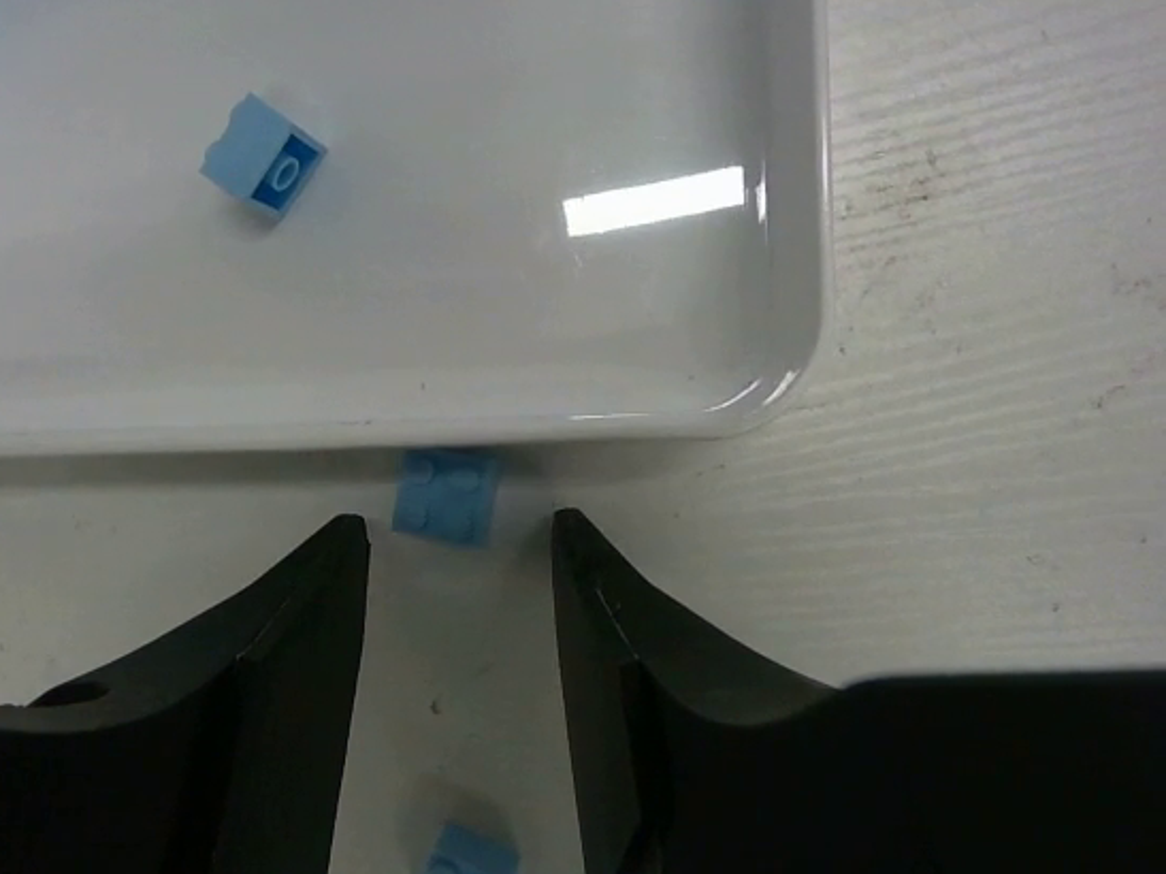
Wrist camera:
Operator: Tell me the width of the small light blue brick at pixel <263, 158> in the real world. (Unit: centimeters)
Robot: 1.7 cm
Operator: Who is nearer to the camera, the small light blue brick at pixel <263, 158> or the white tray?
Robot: The small light blue brick
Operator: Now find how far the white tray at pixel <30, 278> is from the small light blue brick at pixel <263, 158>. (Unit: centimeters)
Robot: 6.1 cm
